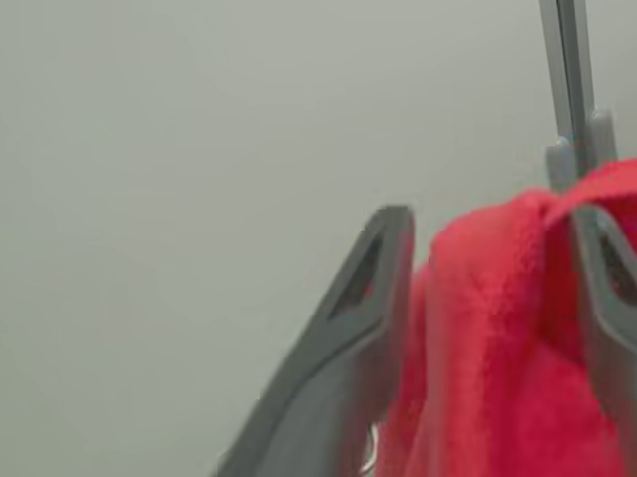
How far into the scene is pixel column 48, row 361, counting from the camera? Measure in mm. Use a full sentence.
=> From where the picture was taken, pixel column 48, row 361 is about 608 millimeters away.
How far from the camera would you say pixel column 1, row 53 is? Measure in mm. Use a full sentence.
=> The z-distance from the camera to pixel column 1, row 53 is 507 millimeters.
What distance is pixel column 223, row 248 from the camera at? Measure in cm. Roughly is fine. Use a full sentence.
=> Seen from the camera, pixel column 223, row 248 lies at a depth of 63 centimeters.
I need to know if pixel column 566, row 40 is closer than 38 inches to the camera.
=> yes
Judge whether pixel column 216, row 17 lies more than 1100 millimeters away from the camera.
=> no
